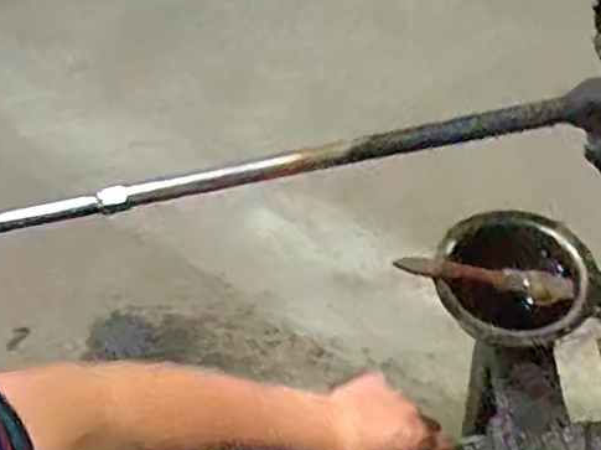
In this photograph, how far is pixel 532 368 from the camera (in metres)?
0.66

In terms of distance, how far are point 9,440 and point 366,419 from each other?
30.2cm

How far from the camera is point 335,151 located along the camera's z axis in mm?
554

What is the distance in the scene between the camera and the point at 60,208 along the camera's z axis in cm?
57.8

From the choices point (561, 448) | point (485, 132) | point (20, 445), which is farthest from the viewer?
point (561, 448)

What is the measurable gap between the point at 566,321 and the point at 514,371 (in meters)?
0.06

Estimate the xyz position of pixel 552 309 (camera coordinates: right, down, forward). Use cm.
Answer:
(21.4, 7.2, 65.8)

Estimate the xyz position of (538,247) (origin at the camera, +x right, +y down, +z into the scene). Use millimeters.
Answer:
(203, 19, 663)

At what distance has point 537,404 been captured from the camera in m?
0.66

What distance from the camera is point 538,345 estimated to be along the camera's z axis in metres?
0.65

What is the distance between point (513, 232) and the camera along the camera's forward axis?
66.8cm

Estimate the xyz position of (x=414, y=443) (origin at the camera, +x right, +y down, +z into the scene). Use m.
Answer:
(0.088, 0.168, 0.597)

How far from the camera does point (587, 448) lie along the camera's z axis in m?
0.61

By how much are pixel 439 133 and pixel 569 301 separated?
0.705 feet

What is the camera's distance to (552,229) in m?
0.66

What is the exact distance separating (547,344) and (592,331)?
38 mm

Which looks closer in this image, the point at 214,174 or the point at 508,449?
the point at 214,174

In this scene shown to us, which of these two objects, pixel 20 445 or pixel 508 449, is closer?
pixel 20 445

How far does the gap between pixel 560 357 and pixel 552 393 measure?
33 mm

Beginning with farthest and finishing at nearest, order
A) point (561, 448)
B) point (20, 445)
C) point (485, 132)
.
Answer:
1. point (561, 448)
2. point (485, 132)
3. point (20, 445)

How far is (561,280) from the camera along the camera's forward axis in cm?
65.9

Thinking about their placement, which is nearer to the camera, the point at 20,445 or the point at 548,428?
the point at 20,445

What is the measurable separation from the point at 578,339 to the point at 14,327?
48.9 centimetres
